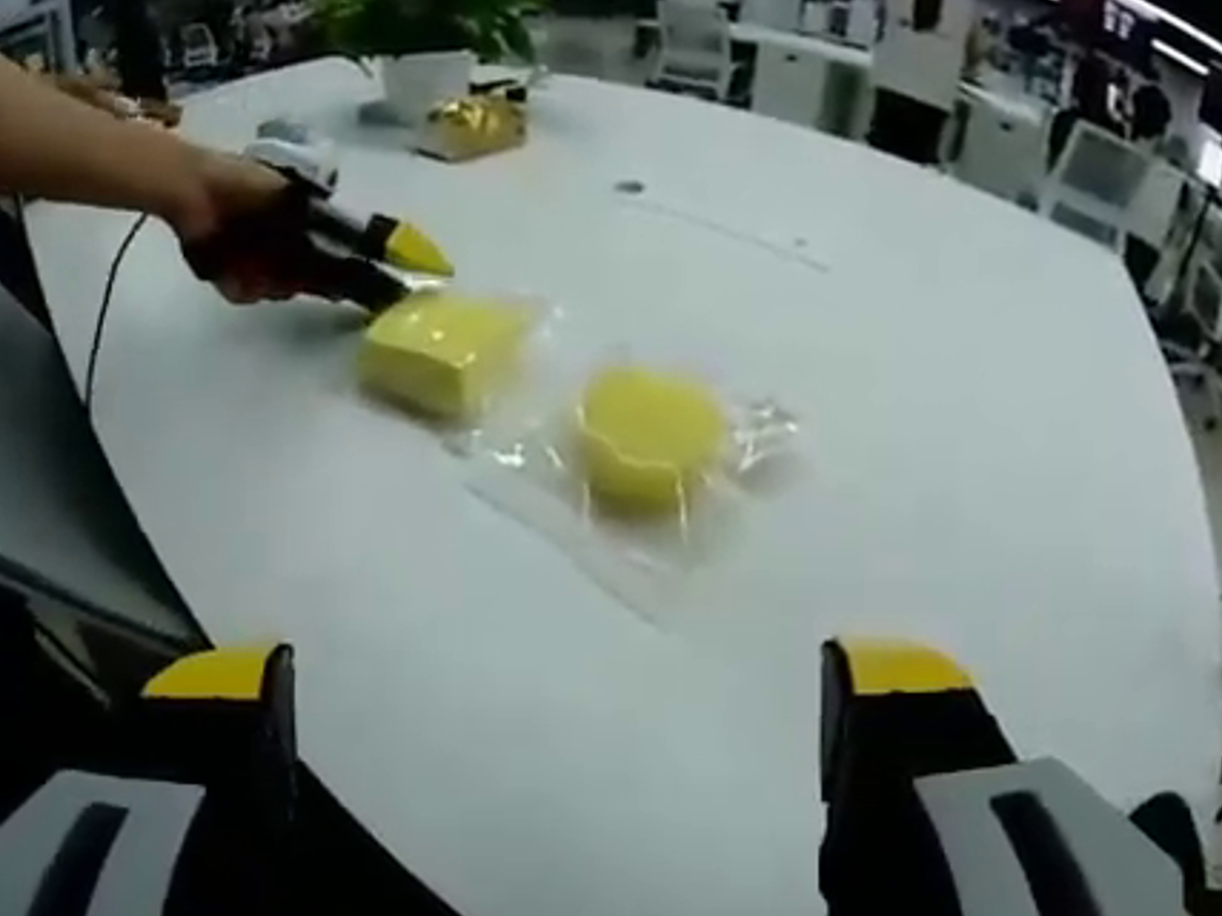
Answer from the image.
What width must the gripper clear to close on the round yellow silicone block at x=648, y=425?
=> 7.1 cm
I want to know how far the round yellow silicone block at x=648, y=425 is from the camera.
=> 30.7 cm
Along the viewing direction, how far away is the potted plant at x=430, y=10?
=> 75.3 cm
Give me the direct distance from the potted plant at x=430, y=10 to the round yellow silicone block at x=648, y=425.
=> 76.2 cm
